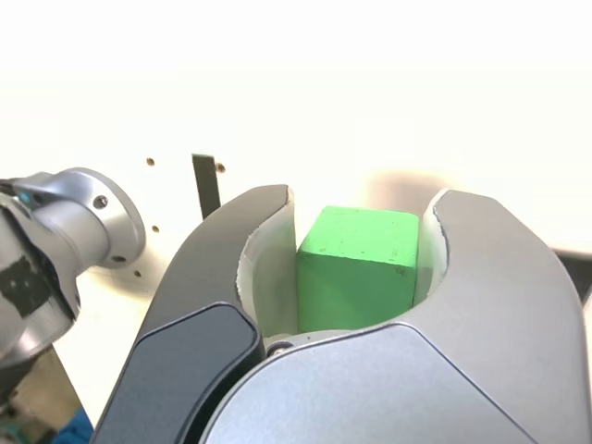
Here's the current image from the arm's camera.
What distance is the spot at 218,359 from the camera at, in mm?
=> The spot at 218,359 sits about 63 millimetres away.
What distance is the spot at 175,82 from the camera at, in mm?
=> The spot at 175,82 sits about 258 millimetres away.
What distance is the spot at 302,166 from the camera at, in mm?
=> The spot at 302,166 sits about 260 millimetres away.
What distance is the spot at 308,204 from the camera at, in mm?
=> The spot at 308,204 sits about 273 millimetres away.
What distance is the spot at 13,112 from the camera at, in mm?
=> The spot at 13,112 sits about 320 millimetres away.
What distance is the spot at 158,174 from the camera at, in mm?
=> The spot at 158,174 sits about 303 millimetres away.
How far does the camera sit from the spot at 160,270, in mm?
=> Maybe 361 millimetres.
